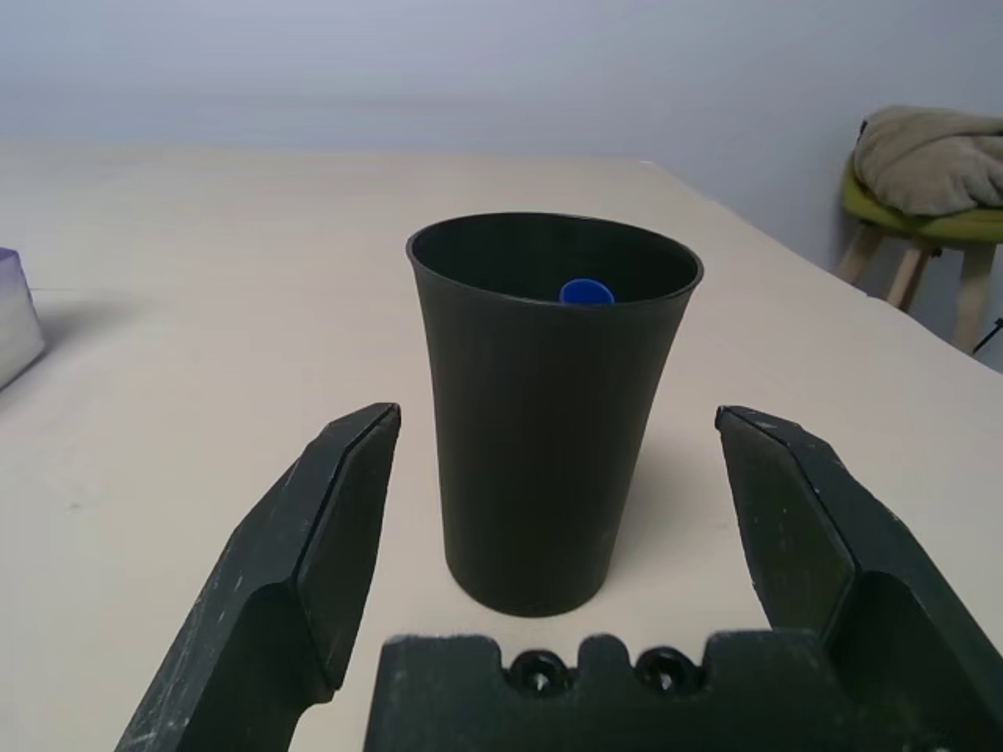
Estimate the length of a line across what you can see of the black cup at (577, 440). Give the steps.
Real size ≈ 12.9 cm
Endpoints: (549, 216), (596, 590)
Size in the image = √((596 − 549)² + (590 − 216)²) = 377 px
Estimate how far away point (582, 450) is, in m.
0.172
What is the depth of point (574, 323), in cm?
14.2
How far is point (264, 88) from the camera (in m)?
1.144
